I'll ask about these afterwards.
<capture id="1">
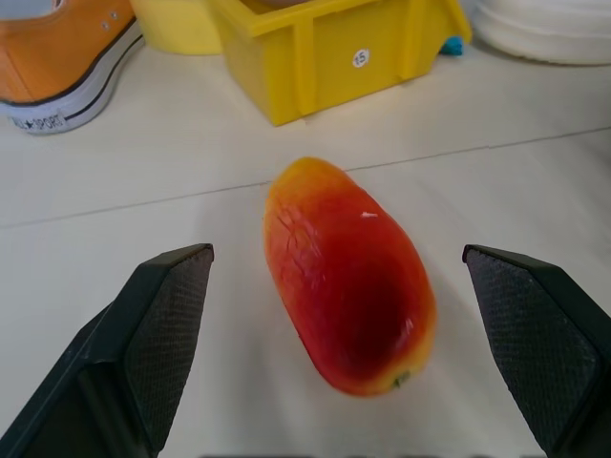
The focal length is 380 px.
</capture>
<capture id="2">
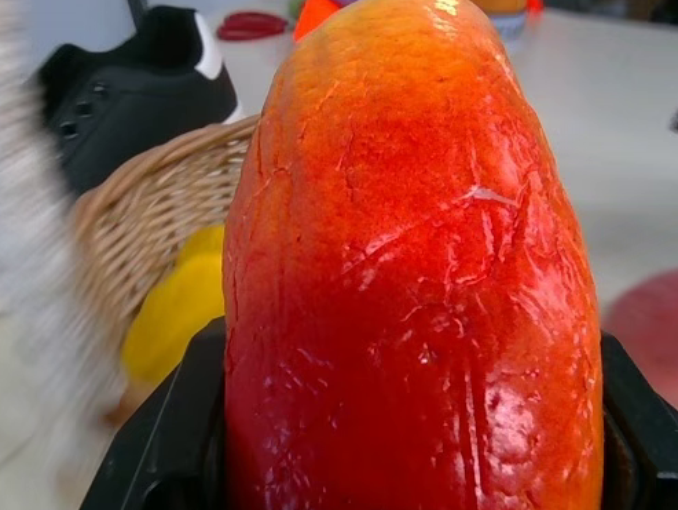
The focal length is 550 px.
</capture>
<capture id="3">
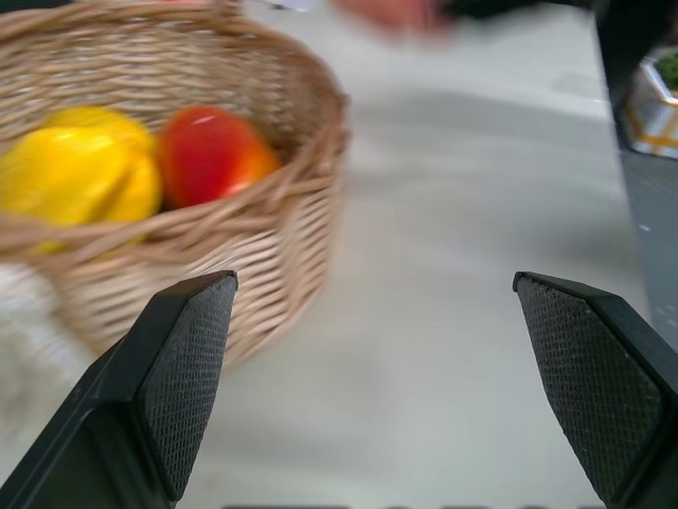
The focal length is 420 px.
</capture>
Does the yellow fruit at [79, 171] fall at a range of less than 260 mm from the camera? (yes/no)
yes
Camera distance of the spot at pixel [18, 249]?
120 mm
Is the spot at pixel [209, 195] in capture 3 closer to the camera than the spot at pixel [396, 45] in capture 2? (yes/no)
no
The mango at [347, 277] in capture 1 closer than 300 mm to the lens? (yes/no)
yes
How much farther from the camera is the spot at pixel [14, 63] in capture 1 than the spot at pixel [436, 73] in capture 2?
176 mm
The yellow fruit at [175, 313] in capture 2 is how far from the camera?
223 mm
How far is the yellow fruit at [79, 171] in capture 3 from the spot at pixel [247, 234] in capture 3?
95 mm
